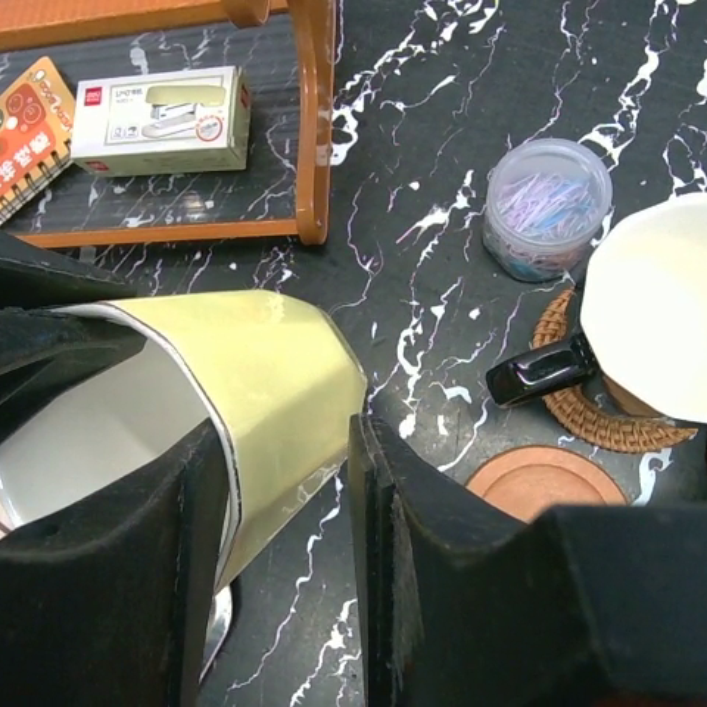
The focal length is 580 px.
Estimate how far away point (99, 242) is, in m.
0.370
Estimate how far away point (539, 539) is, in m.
0.039
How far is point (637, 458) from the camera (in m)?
0.305
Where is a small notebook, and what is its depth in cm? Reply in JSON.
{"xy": [12, 118], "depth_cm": 41.5}
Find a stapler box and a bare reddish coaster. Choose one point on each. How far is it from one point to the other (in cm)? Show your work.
Stapler box: pixel (159, 121), depth ≈ 35.8 cm
Bare reddish coaster: pixel (542, 479), depth ≈ 30.8 cm
Gap across the image ≈ 30.4 cm
Depth gap = 35.8 − 30.8 = 5.0 cm
Straight-line distance = √(gap across the image² + depth gap²) = √(30.4² + 5.0²) = 30.8 cm
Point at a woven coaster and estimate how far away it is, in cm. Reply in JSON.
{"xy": [586, 420], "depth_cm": 30.9}
